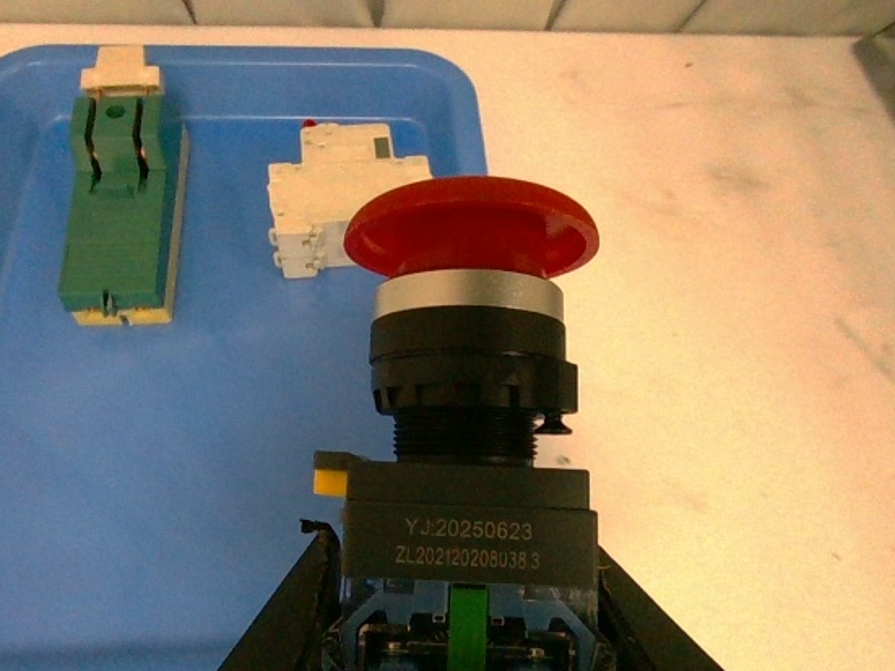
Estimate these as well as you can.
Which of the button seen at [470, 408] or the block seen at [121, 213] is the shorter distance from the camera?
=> The button seen at [470, 408] and the block seen at [121, 213] differ in depth, and the closer of them is the button.
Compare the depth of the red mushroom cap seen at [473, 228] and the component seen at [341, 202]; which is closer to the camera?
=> Of the red mushroom cap seen at [473, 228] and the component seen at [341, 202], the camera is closer to the red mushroom cap.
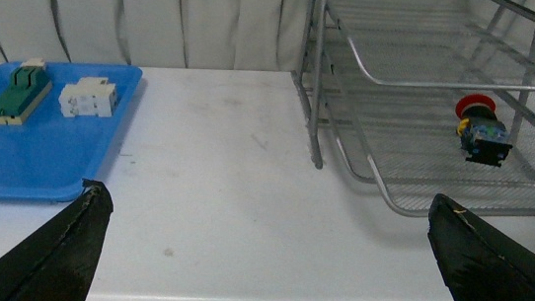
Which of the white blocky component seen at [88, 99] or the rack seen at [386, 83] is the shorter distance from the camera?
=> The white blocky component seen at [88, 99] and the rack seen at [386, 83] differ in depth, and the closer of them is the rack.
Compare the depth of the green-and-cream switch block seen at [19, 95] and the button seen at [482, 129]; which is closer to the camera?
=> Of the green-and-cream switch block seen at [19, 95] and the button seen at [482, 129], the camera is closer to the button.
